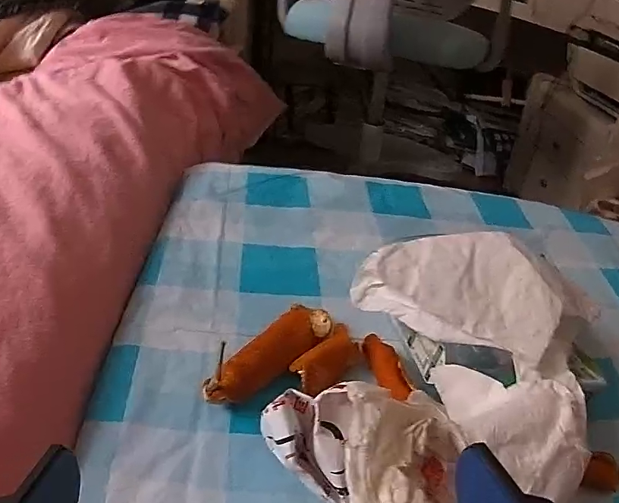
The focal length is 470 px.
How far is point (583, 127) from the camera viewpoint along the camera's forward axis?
3.391 ft

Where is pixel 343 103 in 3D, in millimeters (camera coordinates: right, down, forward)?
(115, -485, 1483)

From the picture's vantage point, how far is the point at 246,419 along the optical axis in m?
0.23

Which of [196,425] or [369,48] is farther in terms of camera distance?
[369,48]

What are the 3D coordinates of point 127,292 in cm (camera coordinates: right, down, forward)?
(-12.2, 2.6, 29.9)

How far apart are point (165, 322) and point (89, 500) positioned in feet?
0.41

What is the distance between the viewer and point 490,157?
152.4 cm

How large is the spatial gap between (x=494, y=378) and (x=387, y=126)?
1424 millimetres

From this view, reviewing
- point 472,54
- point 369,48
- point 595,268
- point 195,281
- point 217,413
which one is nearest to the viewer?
point 217,413

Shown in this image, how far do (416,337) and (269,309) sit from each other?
0.10 metres

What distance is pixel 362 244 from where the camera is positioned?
0.38 m

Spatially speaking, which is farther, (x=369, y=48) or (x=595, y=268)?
(x=369, y=48)

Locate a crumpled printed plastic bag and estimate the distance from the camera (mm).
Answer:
[375, 470], 154 mm

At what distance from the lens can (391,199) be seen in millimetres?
442

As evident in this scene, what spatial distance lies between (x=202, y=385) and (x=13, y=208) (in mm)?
190

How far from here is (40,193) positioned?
30.6 centimetres

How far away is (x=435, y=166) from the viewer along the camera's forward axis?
113.0cm

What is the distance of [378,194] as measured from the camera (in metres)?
0.45
